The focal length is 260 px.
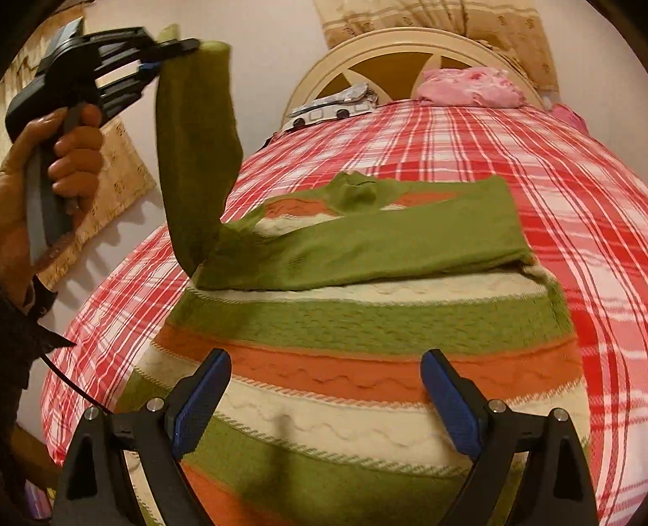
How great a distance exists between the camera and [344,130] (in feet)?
2.981

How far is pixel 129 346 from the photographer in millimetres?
279

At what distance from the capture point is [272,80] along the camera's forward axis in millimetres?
1581

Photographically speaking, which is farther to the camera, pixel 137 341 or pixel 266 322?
pixel 137 341

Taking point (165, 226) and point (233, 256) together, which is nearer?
point (233, 256)

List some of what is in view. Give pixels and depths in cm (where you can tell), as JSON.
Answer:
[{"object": "pink pillow", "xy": [472, 87], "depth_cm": 85.5}, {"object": "bed", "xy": [551, 168]}, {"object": "grey patterned pillow", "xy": [335, 105], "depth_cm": 131.2}, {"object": "cream headboard", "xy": [406, 47]}]

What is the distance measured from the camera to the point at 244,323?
0.233 m

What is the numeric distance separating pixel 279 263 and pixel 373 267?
0.109 meters

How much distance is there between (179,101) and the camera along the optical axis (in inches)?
5.68

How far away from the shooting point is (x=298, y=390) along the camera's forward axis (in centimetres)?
15.7

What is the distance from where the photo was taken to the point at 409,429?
11.1cm

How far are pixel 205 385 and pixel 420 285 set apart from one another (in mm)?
174

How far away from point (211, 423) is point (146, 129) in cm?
192.7

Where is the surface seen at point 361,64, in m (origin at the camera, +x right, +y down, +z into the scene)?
(0.239, -1.317, 1.297)

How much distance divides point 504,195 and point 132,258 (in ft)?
2.847

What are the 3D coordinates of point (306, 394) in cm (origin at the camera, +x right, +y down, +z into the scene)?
(-1.2, 8.6, 15.2)

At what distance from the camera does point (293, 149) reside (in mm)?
923

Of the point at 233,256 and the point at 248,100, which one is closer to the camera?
the point at 233,256
